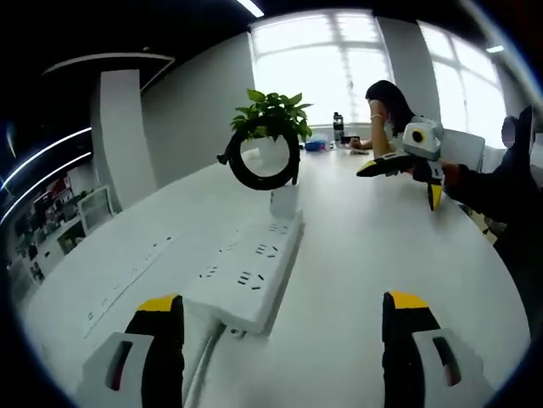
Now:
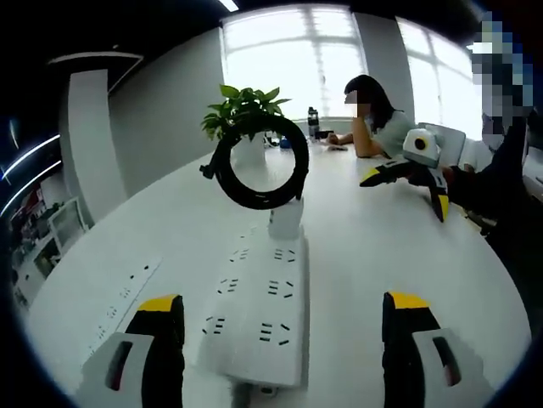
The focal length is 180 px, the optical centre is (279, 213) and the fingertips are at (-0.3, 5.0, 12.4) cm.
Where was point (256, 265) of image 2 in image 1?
[253, 233]
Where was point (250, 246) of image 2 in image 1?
[254, 221]
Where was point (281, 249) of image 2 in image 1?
[277, 224]
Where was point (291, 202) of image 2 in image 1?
[287, 186]
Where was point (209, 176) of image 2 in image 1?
[224, 162]
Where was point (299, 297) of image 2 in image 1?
[280, 263]
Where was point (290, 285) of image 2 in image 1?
[275, 249]
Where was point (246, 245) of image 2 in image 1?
[251, 221]
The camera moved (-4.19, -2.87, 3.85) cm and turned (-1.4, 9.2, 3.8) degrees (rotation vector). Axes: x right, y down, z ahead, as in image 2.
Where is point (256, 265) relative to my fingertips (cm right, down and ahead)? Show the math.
In image 1: (253, 233)
Lens distortion: small
Without the rotation = (253, 233) rotated by (1.4, -9.2, -3.8) degrees = (224, 232)
Parallax in y = 232 - 265 = -33 px
Pixels from centre = 232 - 213 = 19 px
Depth = (focal length * move down - pixels from centre * move ahead) / parallax = (180 * (-2.87) - 19 * 3.85) / (-33) = (-516.6 - 73.15) / (-33) = -589.75 / (-33) = 17.9 cm
Right of the camera = (x - centre x) * depth / focal length = (256 - 279) * 17.9 / 180 = -2.3 cm
Down from the camera = (y - centre y) * depth / focal length = (265 - 213) * 17.9 / 180 = 5.2 cm
From the fingertips = (right, down, depth) - fingertips = (-2.3, 5.2, 17.9) - (-0.3, 5.0, 12.4) = (-2.0, 0.2, 5.5) cm
Between the fingers? no
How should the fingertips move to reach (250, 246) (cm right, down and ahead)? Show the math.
In image 1: (254, 221)
Lens distortion: small
Without the rotation = (254, 221) rotated by (1.4, -9.2, -3.8) degrees = (224, 219)
Parallax in y = 219 - 246 = -27 px
Pixels from centre = 219 - 213 = 6 px
Depth = (focal length * move down - pixels from centre * move ahead) / parallax = (180 * (-2.87) - 6 * 3.85) / (-27) = (-516.6 - 23.1) / (-27) = -539.7 / (-27) = 20.0 cm
Right of the camera = (x - centre x) * depth / focal length = (250 - 279) * 20.0 / 180 = -3.2 cm
Down from the camera = (y - centre y) * depth / focal length = (246 - 213) * 20.0 / 180 = 3.7 cm
From the fingertips = (right, down, depth) - fingertips = (-3.2, 3.7, 20.0) - (-0.3, 5.0, 12.4) = (-2.9, -1.3, 7.6) cm
Between the fingers? no
